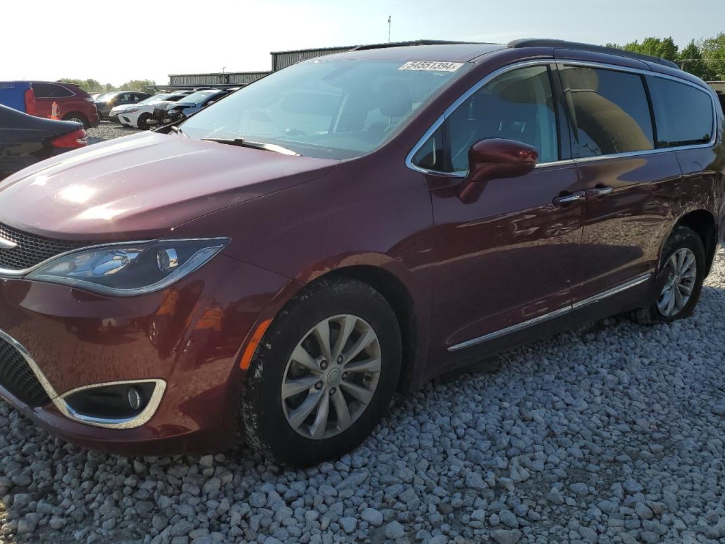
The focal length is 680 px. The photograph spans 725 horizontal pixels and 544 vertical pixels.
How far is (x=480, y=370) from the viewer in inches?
152

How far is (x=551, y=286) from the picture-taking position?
357 cm

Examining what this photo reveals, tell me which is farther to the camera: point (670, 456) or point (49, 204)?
point (670, 456)

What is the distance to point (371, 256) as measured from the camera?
104 inches

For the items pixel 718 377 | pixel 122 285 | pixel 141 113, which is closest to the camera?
pixel 122 285

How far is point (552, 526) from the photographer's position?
2601 millimetres

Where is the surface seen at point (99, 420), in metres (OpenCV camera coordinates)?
(-0.90, 0.51, 2.33)

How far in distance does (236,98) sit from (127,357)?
7.04ft

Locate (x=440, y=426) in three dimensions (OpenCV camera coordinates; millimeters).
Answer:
(365, 726, 3227)

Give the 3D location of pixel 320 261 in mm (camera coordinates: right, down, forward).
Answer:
(-153, -39, 2495)

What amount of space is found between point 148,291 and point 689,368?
3400 mm

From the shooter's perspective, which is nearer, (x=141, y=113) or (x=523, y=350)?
(x=523, y=350)

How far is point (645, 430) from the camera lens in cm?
340

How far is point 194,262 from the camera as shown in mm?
2265

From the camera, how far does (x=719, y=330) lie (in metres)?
4.94

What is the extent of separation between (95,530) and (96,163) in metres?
1.53

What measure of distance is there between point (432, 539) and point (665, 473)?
3.91ft

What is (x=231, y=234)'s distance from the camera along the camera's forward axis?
2.34 metres

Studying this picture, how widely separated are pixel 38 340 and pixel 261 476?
1.01m

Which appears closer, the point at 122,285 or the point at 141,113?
the point at 122,285

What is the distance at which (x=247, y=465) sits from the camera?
2.80m

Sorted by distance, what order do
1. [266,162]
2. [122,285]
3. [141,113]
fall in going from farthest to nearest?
[141,113]
[266,162]
[122,285]

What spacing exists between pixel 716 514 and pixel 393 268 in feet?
5.17
